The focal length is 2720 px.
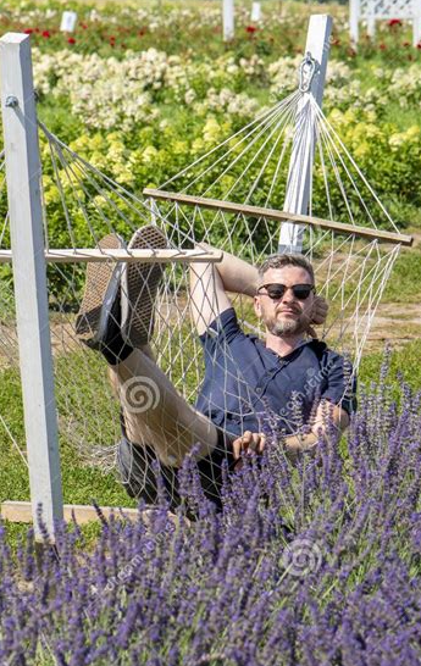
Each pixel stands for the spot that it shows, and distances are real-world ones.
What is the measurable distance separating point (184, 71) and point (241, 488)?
16.4 meters

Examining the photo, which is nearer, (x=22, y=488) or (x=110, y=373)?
(x=110, y=373)

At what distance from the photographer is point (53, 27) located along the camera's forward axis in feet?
104

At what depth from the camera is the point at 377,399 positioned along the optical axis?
567cm

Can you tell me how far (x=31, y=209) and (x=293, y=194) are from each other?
116 inches

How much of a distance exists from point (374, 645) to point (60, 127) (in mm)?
12114

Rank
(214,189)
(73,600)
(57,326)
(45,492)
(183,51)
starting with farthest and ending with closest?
(183,51) > (214,189) > (57,326) > (45,492) > (73,600)

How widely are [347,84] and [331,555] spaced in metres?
15.5

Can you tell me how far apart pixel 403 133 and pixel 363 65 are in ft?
31.8

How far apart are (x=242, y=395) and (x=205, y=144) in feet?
24.9

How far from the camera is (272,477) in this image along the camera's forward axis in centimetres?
527

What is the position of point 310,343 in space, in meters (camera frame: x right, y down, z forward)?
(0.25, 0.03, 6.72)

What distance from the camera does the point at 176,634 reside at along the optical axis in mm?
4103

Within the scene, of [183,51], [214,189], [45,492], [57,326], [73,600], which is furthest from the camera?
[183,51]

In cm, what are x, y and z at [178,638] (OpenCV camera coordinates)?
(-5, 47, 415)

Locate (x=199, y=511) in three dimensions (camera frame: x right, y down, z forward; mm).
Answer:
(-20, 318, 4833)

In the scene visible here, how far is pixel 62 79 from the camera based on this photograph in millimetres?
20828

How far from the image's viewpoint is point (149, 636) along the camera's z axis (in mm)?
4037

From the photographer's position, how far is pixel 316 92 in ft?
27.0

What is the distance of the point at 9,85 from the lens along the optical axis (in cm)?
509

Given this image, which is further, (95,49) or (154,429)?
(95,49)

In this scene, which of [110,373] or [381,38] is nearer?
[110,373]

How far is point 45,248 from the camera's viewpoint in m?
5.42
